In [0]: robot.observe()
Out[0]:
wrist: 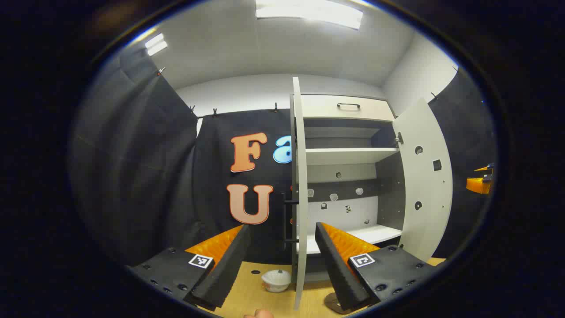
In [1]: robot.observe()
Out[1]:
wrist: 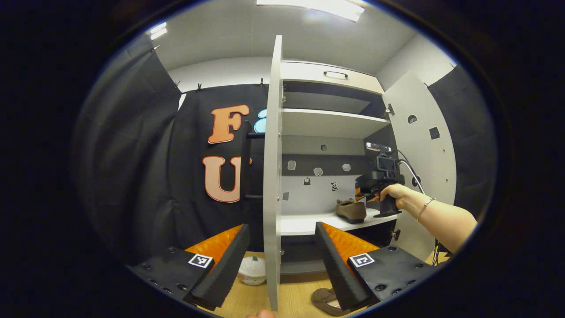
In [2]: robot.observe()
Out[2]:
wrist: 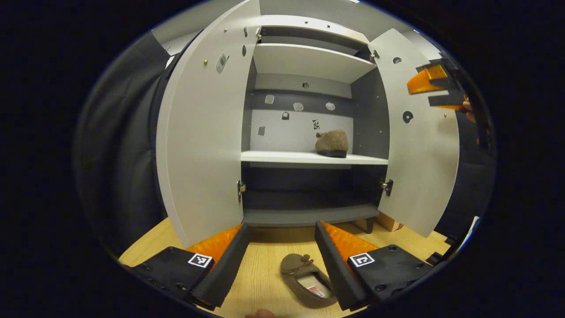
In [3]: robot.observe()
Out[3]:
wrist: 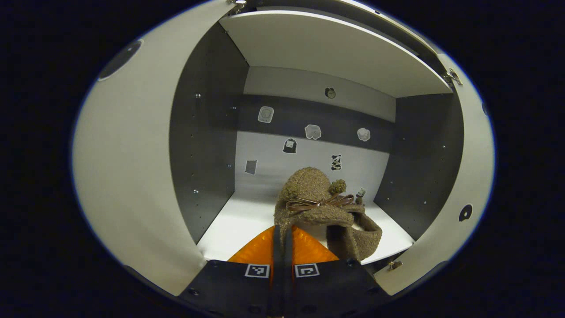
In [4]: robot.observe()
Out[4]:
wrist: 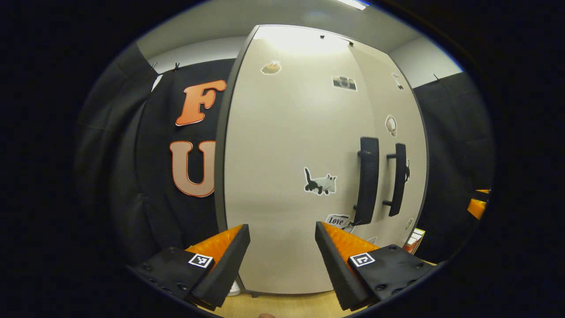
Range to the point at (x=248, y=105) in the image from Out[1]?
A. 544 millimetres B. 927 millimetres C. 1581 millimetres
B
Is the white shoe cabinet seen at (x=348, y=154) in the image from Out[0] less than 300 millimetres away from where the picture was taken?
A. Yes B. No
B
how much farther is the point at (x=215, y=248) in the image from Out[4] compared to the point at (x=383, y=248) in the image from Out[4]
21 millimetres
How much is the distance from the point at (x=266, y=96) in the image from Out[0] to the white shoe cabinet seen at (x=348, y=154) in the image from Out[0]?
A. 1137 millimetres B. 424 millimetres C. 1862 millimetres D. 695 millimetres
C
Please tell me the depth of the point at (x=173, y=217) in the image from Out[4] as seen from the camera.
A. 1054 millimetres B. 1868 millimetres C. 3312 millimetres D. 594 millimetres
D
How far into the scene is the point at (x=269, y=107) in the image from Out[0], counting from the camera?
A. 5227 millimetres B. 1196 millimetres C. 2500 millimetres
B
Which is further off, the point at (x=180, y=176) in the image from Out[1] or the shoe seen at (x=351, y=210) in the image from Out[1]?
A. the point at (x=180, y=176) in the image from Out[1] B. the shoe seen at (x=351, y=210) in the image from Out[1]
A
